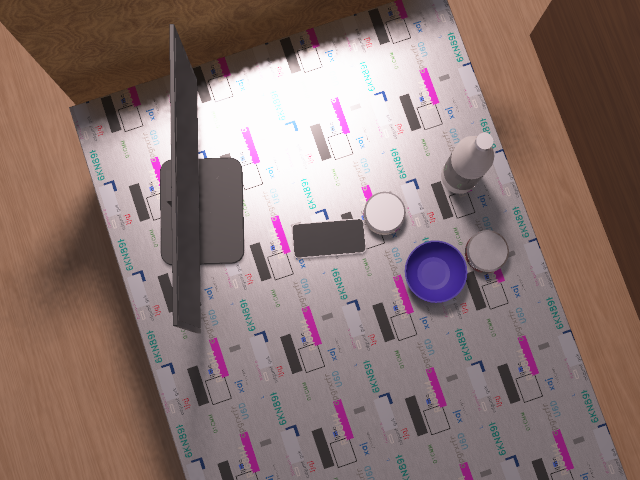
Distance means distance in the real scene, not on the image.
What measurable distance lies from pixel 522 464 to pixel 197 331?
69.7cm

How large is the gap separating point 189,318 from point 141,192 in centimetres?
40.0

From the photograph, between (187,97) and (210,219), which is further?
(210,219)

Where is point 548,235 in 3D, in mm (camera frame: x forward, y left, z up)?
(2612, -625, 12)

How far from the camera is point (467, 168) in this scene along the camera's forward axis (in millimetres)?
1771

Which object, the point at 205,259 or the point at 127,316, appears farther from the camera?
the point at 127,316

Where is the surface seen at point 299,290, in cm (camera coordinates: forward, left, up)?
(194.0, 4.2, -10.3)

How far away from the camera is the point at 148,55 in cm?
202.0

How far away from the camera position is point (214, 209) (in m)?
1.95

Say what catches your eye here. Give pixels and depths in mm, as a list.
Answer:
- bowl [436,271]: 1942 mm
- can [384,213]: 1927 mm

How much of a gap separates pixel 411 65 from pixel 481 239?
1.306 feet

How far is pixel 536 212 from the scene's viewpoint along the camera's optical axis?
8.596 feet

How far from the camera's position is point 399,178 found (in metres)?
1.97

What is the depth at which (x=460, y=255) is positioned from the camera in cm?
190.8

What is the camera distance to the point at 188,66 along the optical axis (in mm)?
1774

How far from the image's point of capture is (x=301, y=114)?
6.529ft

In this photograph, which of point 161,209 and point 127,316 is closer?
point 161,209

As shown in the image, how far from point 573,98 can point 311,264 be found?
0.98m
